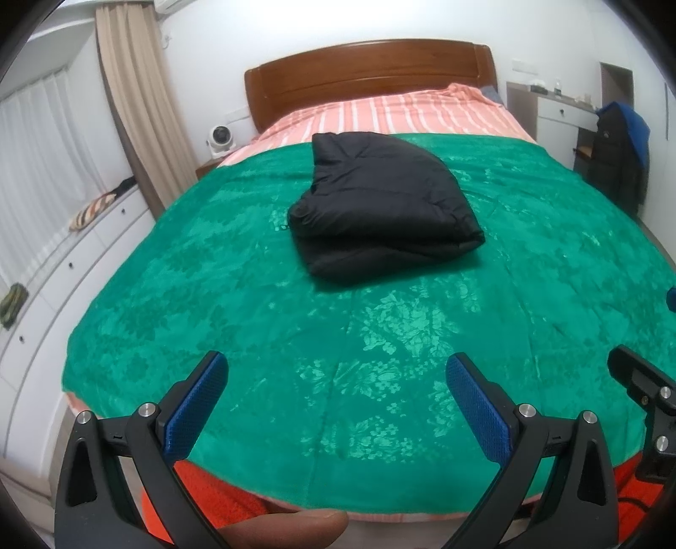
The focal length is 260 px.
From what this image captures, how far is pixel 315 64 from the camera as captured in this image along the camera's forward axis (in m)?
1.394

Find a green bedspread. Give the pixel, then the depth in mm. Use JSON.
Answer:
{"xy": [296, 330], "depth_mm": 363}

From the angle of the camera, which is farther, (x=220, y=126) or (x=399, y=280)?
(x=220, y=126)

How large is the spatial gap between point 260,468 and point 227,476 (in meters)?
0.046

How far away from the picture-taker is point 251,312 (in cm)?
40.7

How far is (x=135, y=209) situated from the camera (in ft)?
5.452

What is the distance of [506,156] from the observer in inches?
27.89

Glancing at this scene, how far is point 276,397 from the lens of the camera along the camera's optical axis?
29.0cm

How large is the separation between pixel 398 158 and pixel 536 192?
0.414 metres

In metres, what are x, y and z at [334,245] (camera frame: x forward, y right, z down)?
(0.383, -0.002, -0.050)

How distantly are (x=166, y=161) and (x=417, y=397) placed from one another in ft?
8.084

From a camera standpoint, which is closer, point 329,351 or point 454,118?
point 329,351

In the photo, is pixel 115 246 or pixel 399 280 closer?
pixel 399 280

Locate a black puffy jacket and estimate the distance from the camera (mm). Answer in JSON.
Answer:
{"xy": [380, 203], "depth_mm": 343}

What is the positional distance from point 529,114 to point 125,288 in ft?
7.675

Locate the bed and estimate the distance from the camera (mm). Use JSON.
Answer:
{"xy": [368, 85], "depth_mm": 1434}

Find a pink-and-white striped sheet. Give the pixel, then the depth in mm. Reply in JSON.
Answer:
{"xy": [406, 112], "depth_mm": 1261}

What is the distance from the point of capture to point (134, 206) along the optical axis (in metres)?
1.645

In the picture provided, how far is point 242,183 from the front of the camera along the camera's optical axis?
2.747 ft

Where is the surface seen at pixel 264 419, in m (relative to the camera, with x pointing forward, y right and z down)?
(0.271, -0.085, 0.166)

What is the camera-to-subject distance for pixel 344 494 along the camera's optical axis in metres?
0.194
